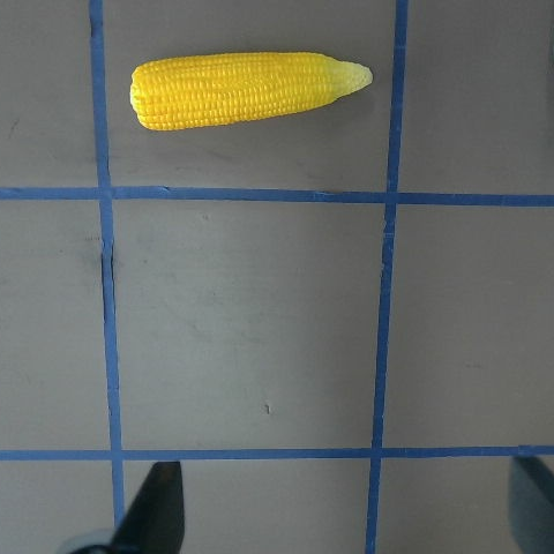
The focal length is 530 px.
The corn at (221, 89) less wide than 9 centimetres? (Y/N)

Y

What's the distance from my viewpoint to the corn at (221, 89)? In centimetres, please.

Its depth is about 39.0 centimetres.

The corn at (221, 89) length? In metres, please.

close to 0.182 metres

